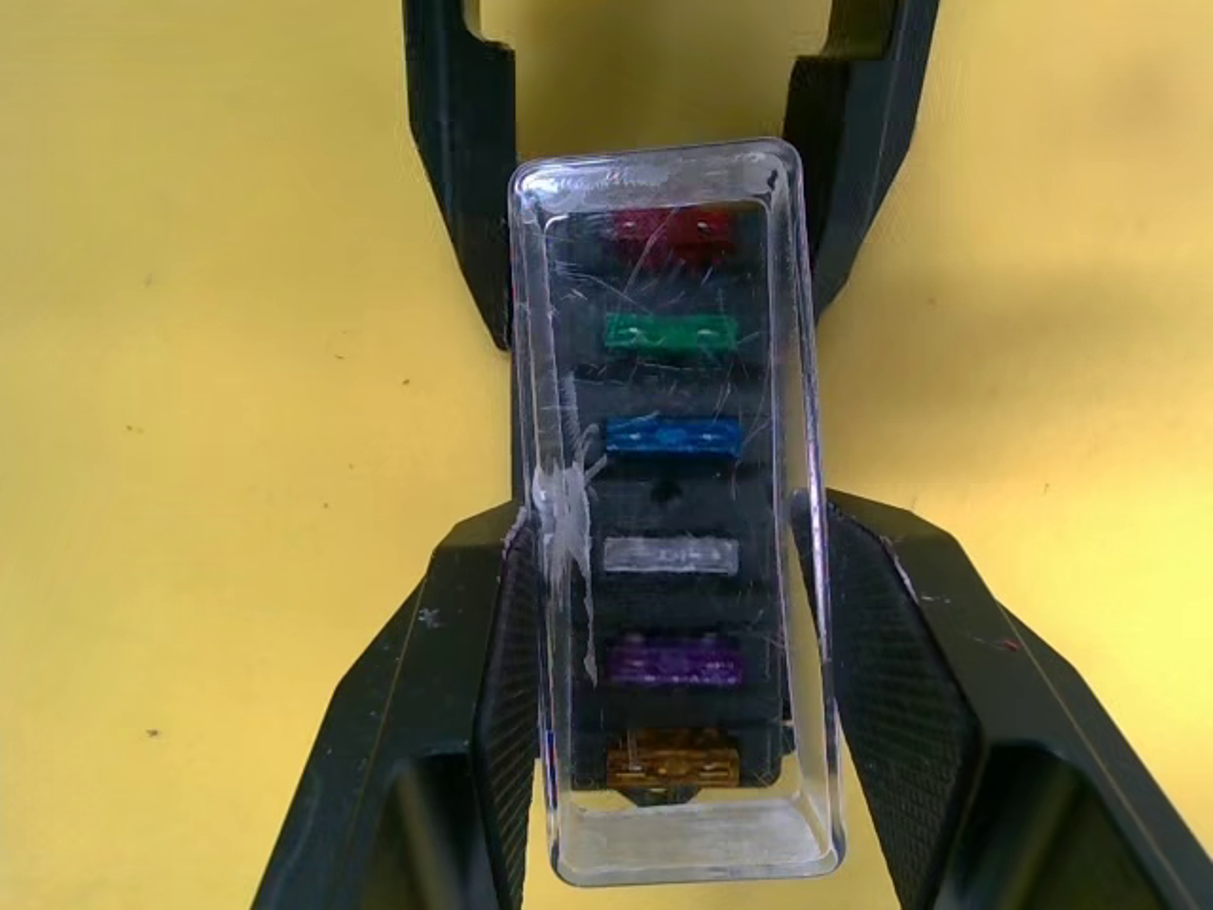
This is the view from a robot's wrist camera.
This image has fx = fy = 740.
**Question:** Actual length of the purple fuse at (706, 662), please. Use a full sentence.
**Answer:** In the real world, the longest dimension of the purple fuse at (706, 662) is about 1.8 cm.

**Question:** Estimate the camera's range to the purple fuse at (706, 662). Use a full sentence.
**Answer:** The purple fuse at (706, 662) sits 9.8 cm from the camera.

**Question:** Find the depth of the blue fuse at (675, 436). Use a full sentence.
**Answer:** The camera is separated from the blue fuse at (675, 436) by 9.6 cm.

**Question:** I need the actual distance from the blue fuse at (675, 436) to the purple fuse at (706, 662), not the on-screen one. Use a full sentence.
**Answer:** Measured in 3D, the distance from the blue fuse at (675, 436) to the purple fuse at (706, 662) is 3.0 cm.

